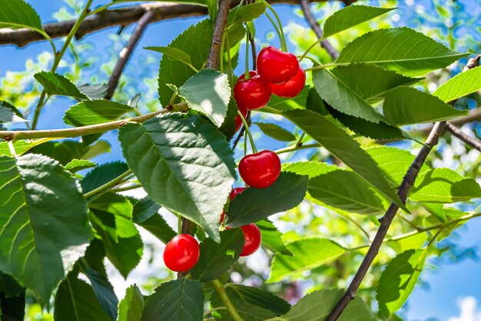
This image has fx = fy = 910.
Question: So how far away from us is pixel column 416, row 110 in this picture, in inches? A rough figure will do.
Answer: It's roughly 18 inches from the lens.

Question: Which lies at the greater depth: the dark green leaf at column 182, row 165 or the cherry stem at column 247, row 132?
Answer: The more distant is the cherry stem.

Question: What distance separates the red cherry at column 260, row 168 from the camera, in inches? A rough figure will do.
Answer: 17 inches or so.

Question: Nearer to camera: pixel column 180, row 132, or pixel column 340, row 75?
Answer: Pixel column 180, row 132 is nearer the lens.

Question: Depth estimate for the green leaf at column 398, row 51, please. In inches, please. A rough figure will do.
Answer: It's 19 inches away.

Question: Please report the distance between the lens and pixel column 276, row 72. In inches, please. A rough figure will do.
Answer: About 18 inches from the camera.

